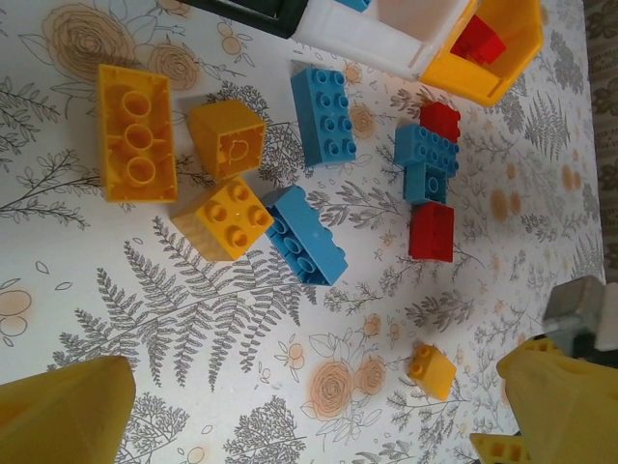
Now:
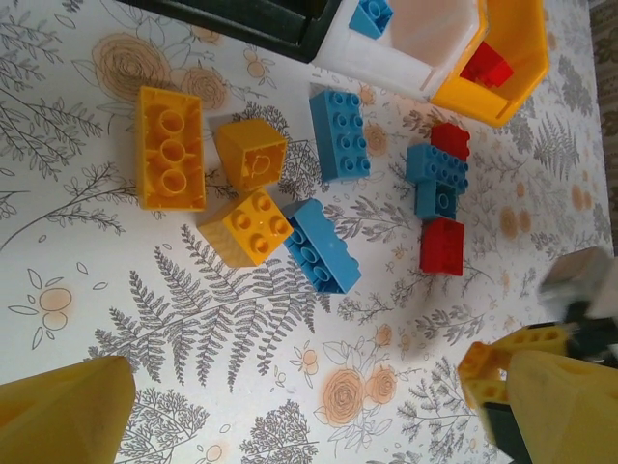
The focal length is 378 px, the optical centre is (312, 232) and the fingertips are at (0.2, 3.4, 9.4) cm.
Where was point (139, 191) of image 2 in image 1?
[103, 182]
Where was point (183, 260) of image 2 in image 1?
[157, 255]
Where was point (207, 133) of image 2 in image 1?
[178, 117]
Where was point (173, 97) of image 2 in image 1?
[137, 76]
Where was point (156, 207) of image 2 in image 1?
[122, 199]
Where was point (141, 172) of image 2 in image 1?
[104, 161]
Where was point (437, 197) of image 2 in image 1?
[427, 181]
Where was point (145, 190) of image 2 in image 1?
[108, 181]
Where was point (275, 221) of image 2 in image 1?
[254, 211]
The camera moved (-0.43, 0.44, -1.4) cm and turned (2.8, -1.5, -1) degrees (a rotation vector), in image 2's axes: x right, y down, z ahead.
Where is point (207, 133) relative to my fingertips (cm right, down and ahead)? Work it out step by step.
Same point in image 1: (178, 117)
Lens distortion: small
Without the rotation = (178, 117) rotated by (-2.8, 1.5, 1) degrees = (193, 136)
Disparity in x = 193 − 207 = -14 px
Pixels from centre = 193 − 312 = -119 px
Depth = (focal length × move right − pixels from centre × move ahead) ÷ disparity = (378 × (-0.43) − (-119) × (-1.4)) ÷ (-14) = (-162.54 − 166.6) ÷ (-14) = -329.14 ÷ (-14) = 23.5 cm
Right of the camera = (x − centre x) × depth ÷ focal length = (207 − 312) × 23.5 ÷ 378 = -6.5 cm
Down from the camera = (y − centre y) × depth ÷ focal length = (133 − 232) × 23.5 ÷ 378 = -6.2 cm
From the fingertips = (right, down, depth) − fingertips = (-6.5, -6.2, 23.5) − (0.2, 3.4, 9.4) = (-6.7, -9.6, 14.1) cm
If I closed now, would that point be between the fingertips? no
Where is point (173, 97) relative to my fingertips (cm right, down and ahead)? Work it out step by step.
Same point in image 1: (137, 76)
Lens distortion: small
Without the rotation = (137, 76) rotated by (-2.8, 1.5, 1) degrees = (154, 96)
Disparity in x = 154 − 173 = -19 px
Pixels from centre = 154 − 312 = -158 px
Depth = (focal length × move right − pixels from centre × move ahead) ÷ disparity = (378 × (-0.43) − (-158) × (-1.4)) ÷ (-19) = (-162.54 − 221.2) ÷ (-19) = -383.74 ÷ (-19) = 20.2 cm
Right of the camera = (x − centre x) × depth ÷ focal length = (173 − 312) × 20.2 ÷ 378 = -7.4 cm
Down from the camera = (y − centre y) × depth ÷ focal length = (97 − 232) × 20.2 ÷ 378 = -7.2 cm
From the fingertips = (right, down, depth) − fingertips = (-7.4, -7.2, 20.2) − (0.2, 3.4, 9.4) = (-7.6, -10.6, 10.8) cm
If I closed now, would that point be between the fingertips? no
